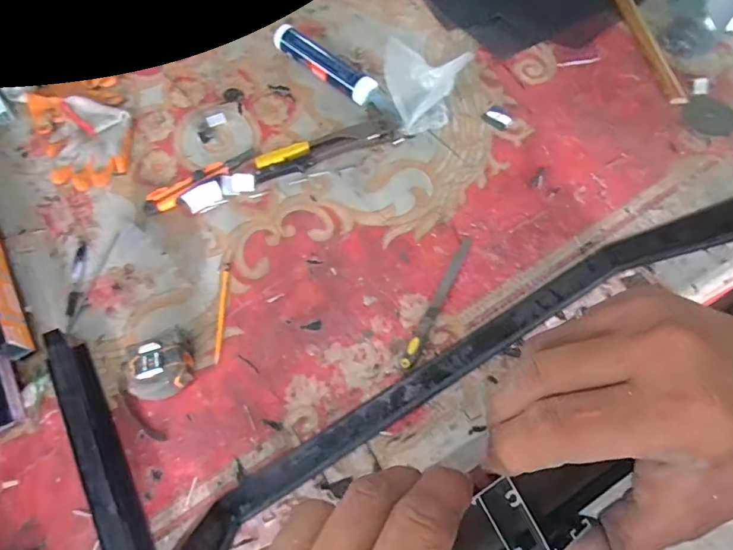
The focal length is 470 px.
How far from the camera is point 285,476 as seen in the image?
576 mm

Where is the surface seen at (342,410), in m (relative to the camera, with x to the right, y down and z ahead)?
(-0.032, 0.181, 0.631)

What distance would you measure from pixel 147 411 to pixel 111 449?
2.34 inches

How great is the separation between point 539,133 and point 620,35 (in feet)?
0.943

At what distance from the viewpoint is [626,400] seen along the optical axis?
16.1 centimetres

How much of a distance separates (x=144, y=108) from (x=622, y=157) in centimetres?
83.0

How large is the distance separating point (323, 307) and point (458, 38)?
1.960ft

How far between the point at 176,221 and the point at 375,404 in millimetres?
431

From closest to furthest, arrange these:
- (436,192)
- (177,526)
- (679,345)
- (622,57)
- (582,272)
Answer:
(679,345) < (177,526) < (582,272) < (436,192) < (622,57)

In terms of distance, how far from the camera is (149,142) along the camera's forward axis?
831 millimetres

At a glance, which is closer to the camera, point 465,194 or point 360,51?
point 465,194

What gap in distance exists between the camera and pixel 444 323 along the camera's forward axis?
26.23 inches

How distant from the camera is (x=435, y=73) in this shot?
759 mm

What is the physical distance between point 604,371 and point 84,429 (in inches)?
25.04

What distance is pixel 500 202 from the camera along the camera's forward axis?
751 mm

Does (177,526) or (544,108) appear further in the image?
(544,108)

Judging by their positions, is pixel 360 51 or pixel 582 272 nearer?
pixel 582 272

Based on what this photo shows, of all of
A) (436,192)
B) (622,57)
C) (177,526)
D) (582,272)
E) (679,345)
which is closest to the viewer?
(679,345)

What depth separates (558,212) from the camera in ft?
2.408

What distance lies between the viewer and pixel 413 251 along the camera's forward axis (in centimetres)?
72.1

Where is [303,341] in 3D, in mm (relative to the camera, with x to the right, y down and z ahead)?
(-90, 95, 668)

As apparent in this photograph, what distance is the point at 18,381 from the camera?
0.640 m

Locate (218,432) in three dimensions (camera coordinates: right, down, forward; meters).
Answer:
(-0.194, 0.207, 0.620)
